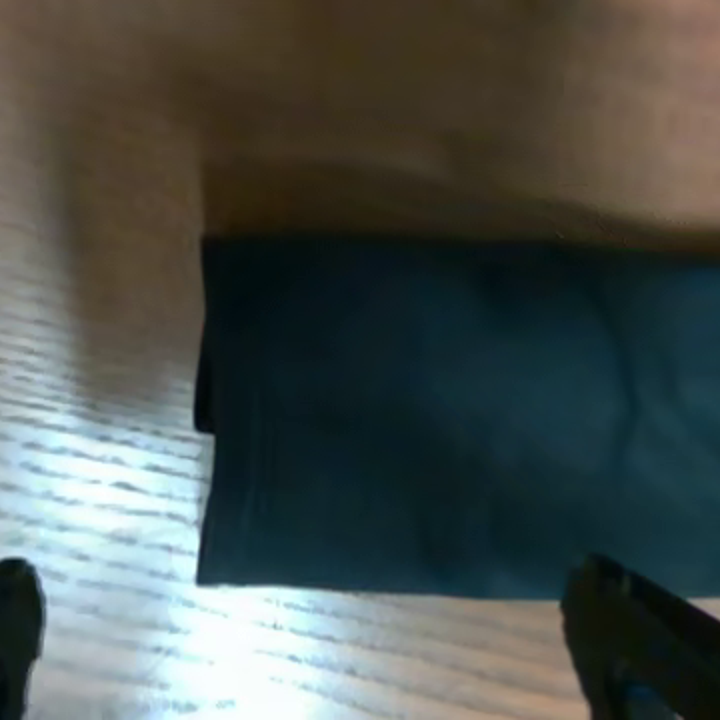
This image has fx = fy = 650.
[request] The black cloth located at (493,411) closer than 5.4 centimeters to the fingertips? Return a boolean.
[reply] false
